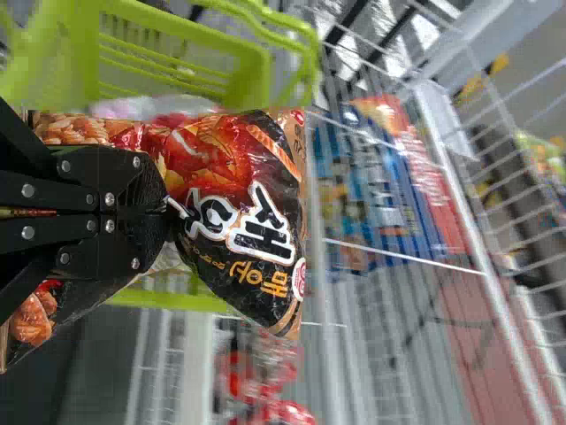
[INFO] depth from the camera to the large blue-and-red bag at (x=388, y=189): 19.0 inches.
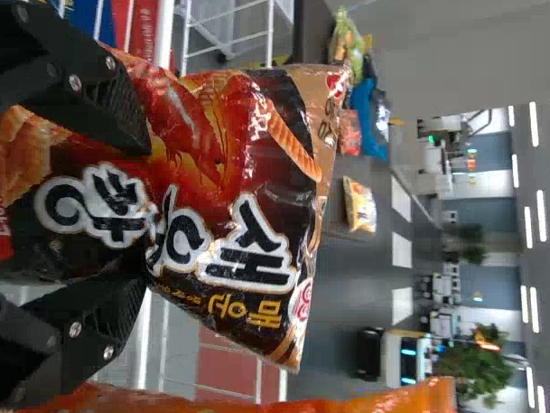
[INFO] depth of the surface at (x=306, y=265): 6.4 inches.
